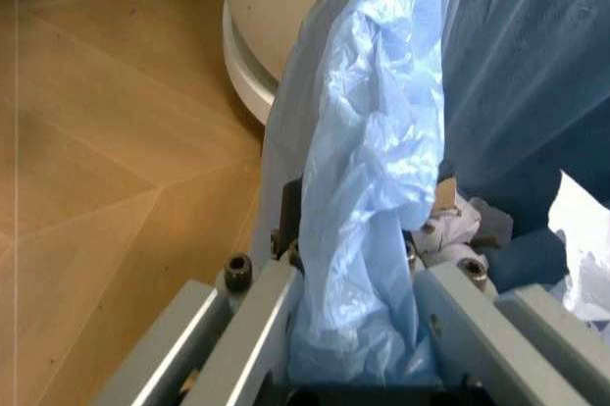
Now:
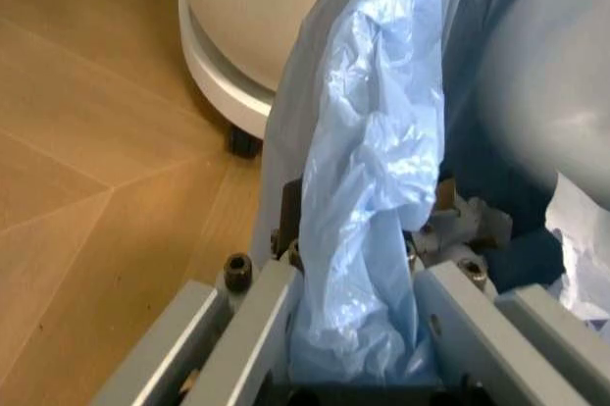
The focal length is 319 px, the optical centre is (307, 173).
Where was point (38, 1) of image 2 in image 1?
[100, 19]
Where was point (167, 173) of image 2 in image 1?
[209, 175]
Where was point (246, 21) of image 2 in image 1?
[288, 36]
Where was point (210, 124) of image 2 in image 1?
[248, 131]
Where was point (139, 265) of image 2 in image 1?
[184, 257]
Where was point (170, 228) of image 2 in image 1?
[211, 226]
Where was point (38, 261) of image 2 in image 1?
[97, 248]
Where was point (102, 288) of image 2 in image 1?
[151, 276]
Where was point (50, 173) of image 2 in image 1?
[108, 171]
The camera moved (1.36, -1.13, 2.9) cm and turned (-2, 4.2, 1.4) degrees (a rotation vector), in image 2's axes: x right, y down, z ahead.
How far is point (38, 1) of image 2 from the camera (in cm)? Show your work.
In image 1: (100, 19)
Lens distortion: small, but non-square pixels can throw off triangulation
Estimated depth ≈ 58.4 cm
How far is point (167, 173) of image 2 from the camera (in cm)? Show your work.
In image 1: (209, 175)
Lens distortion: small
With the camera's turn undone = (209, 175) rotated by (2, -4.2, -1.4) degrees = (183, 167)
Parallax in x = 183 - 167 = 16 px
Pixels from centre = 183 - 307 = -124 px
Depth = (focal length * move right - pixels from centre * move ahead) / parallax = (319 * 1.36 - (-124) * 2.9) / 16 = (433.84 - (-359.6)) / 16 = 793.44 / 16 = 49.6 cm
